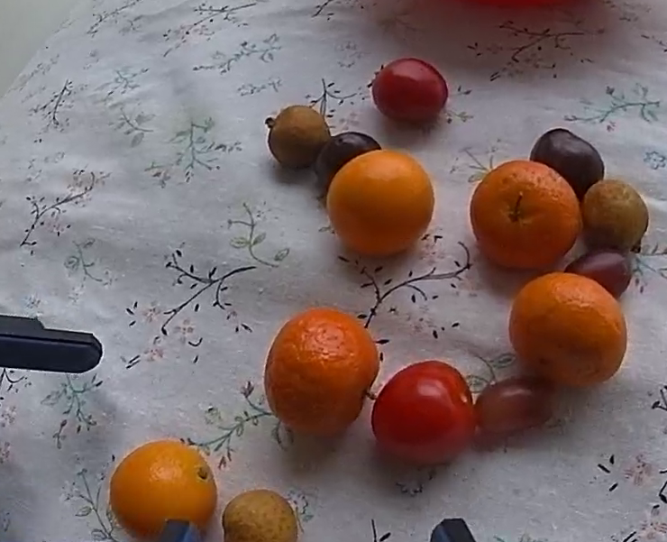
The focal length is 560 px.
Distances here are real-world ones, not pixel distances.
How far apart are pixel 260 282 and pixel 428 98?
0.107 m

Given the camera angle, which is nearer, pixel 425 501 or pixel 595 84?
pixel 425 501

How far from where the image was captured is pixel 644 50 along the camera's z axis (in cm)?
24.5

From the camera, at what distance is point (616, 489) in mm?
153

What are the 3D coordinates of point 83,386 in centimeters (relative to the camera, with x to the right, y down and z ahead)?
(-11.0, 4.7, 22.1)

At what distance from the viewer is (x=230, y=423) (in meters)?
0.197

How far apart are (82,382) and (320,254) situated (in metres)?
0.118

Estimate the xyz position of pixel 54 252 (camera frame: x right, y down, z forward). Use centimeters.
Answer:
(-14.7, -1.6, 26.8)

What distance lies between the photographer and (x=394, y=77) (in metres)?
0.232

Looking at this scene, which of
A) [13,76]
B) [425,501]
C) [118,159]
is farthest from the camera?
[13,76]

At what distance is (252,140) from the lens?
26.1cm

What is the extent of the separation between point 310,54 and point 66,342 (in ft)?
0.658

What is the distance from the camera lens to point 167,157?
0.271 meters

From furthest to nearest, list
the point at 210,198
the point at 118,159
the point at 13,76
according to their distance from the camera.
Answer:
the point at 13,76
the point at 118,159
the point at 210,198

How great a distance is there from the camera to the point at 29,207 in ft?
0.948

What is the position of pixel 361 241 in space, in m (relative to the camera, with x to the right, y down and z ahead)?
(0.010, -0.011, 0.199)

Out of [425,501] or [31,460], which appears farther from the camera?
[31,460]

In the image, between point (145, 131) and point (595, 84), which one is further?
point (145, 131)

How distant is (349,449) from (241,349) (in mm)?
60

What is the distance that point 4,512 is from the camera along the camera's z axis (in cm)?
19.9

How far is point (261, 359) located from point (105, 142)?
178 millimetres

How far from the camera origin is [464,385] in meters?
0.164

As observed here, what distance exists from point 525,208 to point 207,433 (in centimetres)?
14.0
